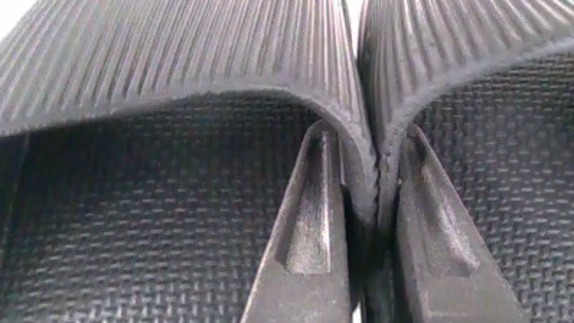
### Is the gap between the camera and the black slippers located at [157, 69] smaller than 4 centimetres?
Nope

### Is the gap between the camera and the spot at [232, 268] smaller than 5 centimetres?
Nope

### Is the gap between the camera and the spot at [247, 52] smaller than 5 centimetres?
Nope

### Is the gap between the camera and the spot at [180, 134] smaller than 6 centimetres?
Nope

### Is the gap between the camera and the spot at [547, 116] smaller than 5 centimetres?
Nope

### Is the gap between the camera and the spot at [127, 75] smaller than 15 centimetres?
Yep

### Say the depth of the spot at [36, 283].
Somewhere near 10.9 centimetres.

